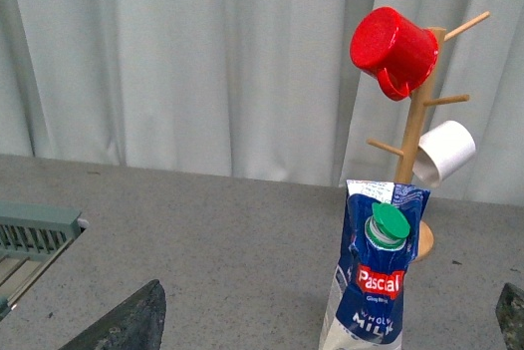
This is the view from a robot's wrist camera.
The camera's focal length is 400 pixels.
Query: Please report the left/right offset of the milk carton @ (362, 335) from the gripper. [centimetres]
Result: Best guess: 4.4 cm to the right.
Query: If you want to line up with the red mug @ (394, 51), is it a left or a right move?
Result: Right, that's it.
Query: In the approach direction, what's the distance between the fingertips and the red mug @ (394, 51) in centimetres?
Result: Approx. 35.0 cm.
